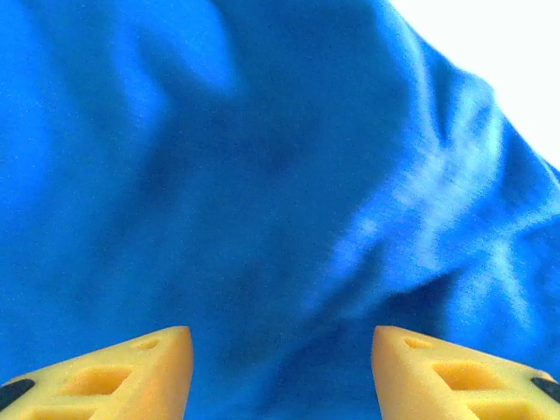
What is the true 3D distance from the spot at pixel (484, 187) to the spot at pixel (183, 13)? I need it in mm. Tell me briefly.
Best guess: 110mm.
Is the spot at pixel (529, 288) more remote from the camera than the spot at pixel (447, 372)?
Yes
Tell me how far into the scene the spot at pixel (361, 337) sits, measured from the camera. I need it in mm. Tell me briefly.
Depth: 112mm.
